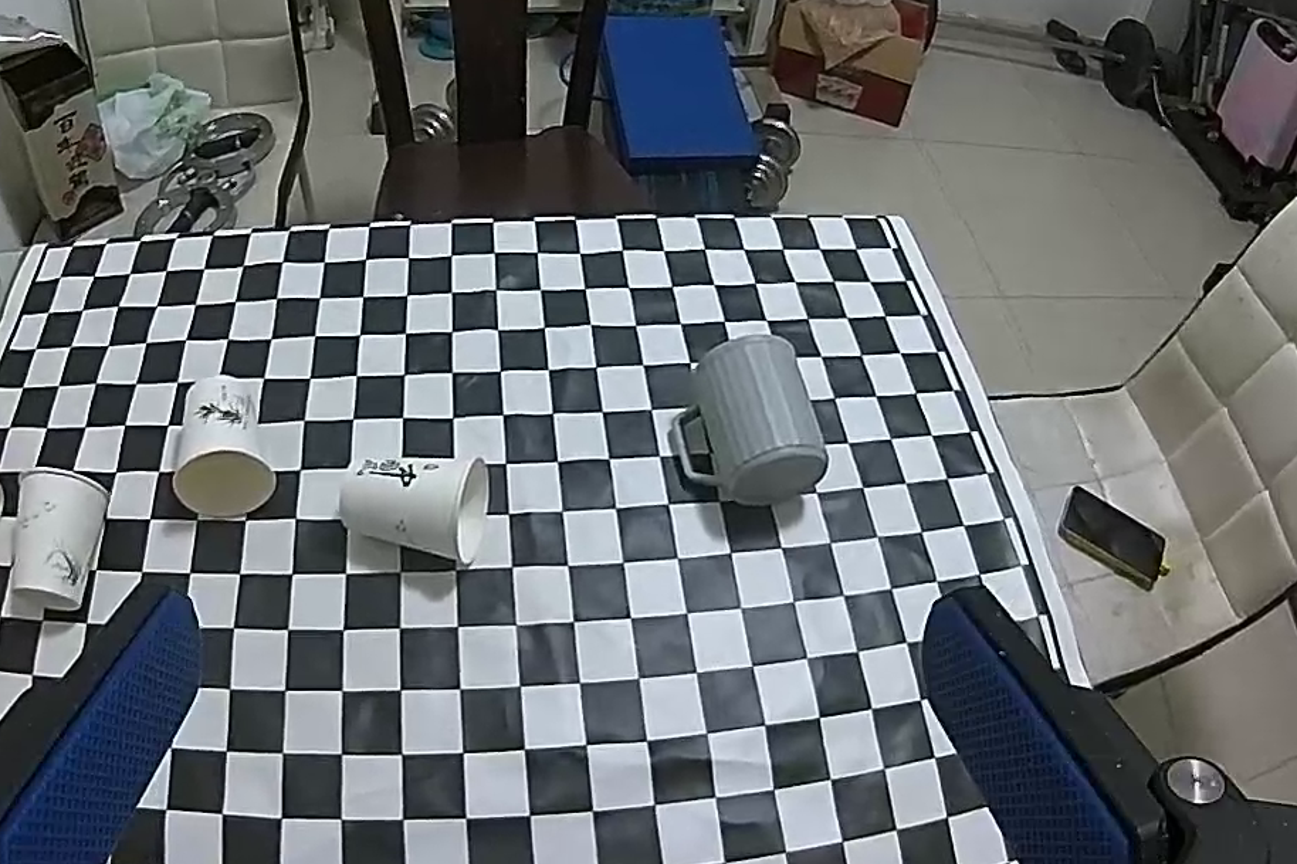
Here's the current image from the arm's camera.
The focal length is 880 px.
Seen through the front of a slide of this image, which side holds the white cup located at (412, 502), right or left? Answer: left
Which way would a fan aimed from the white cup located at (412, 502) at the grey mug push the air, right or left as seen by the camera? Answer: right
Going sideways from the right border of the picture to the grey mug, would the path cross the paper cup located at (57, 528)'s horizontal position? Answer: no
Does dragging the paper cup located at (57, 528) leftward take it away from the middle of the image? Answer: yes
